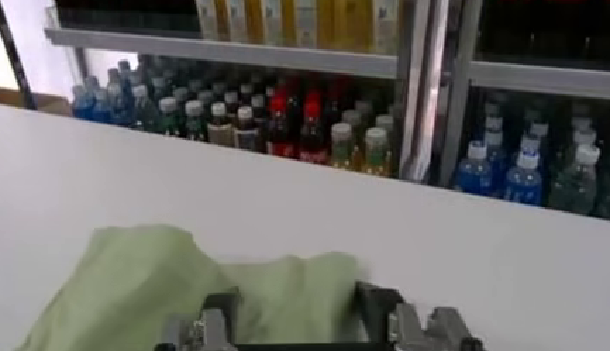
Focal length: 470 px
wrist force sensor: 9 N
Q: How long would a straight line from point column 413, row 230 to the green cloth at column 104, row 317 be? No need to be exact.
A: 170mm
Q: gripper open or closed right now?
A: looks open
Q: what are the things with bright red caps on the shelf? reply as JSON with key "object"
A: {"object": "bottles"}
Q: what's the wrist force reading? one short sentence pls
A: The wrist force sensor reads 9 N.
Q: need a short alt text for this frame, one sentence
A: A robot gripper over a white table with fabric on it, in front of shelves stocked with drinks.
